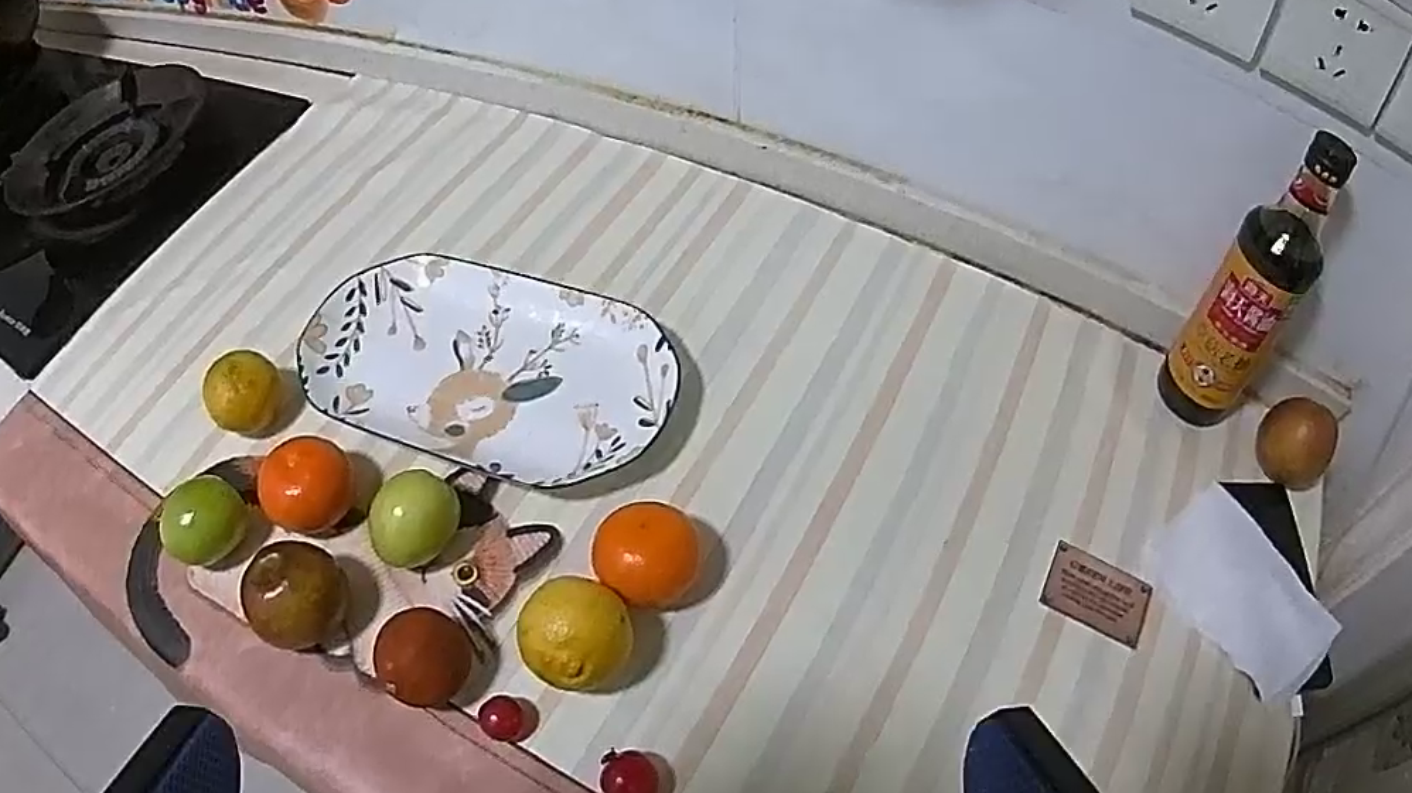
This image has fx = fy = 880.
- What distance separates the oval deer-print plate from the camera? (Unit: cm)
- About 60.2 cm
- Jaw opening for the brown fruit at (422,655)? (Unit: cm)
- About 5.5 cm
